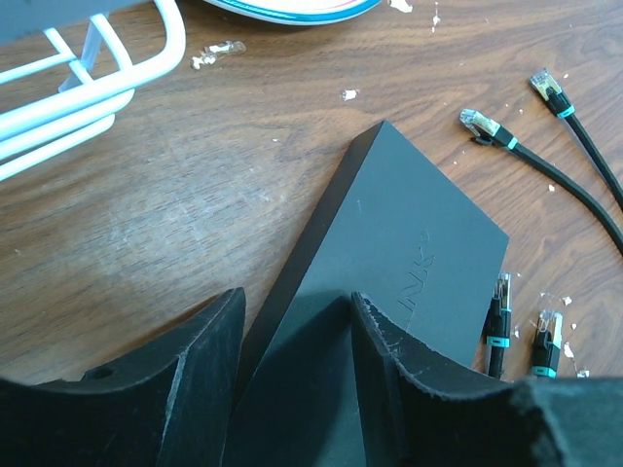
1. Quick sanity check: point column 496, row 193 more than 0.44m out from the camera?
No.
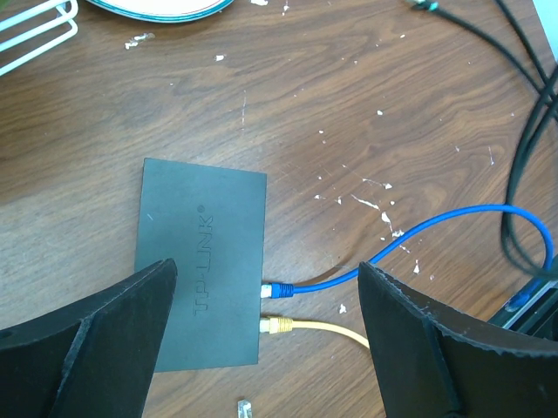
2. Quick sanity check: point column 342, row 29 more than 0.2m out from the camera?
Yes.
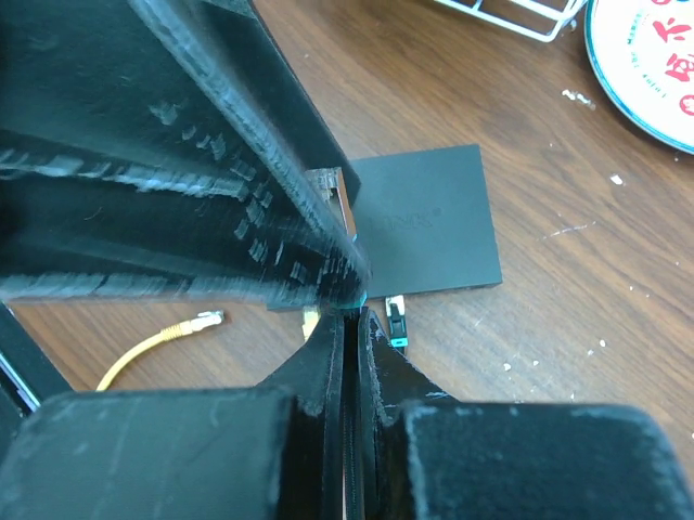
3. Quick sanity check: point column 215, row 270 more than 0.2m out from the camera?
No.
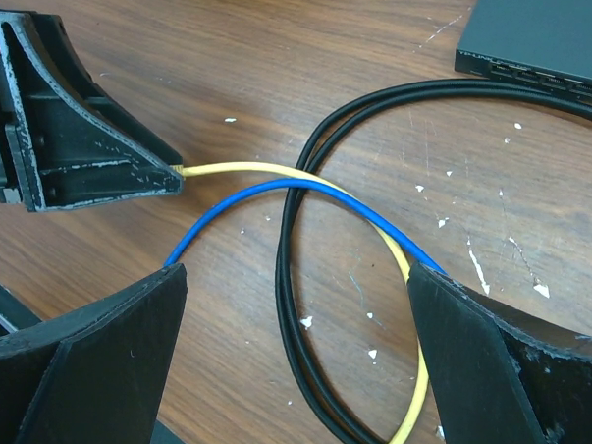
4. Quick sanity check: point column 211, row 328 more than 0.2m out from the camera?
Yes.
